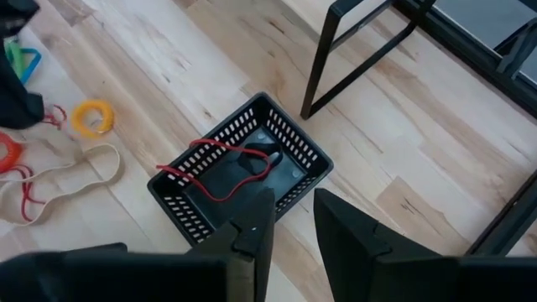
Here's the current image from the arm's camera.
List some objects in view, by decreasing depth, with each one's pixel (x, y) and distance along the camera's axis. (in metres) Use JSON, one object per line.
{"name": "yellow ring", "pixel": [103, 106], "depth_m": 0.344}
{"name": "black metal frame", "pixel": [501, 65], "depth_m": 0.339}
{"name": "beige strap", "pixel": [61, 143], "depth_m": 0.335}
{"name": "red string", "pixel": [25, 172], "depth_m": 0.325}
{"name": "black plastic part", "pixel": [244, 160], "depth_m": 0.324}
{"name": "black plastic basket", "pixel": [303, 164], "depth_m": 0.317}

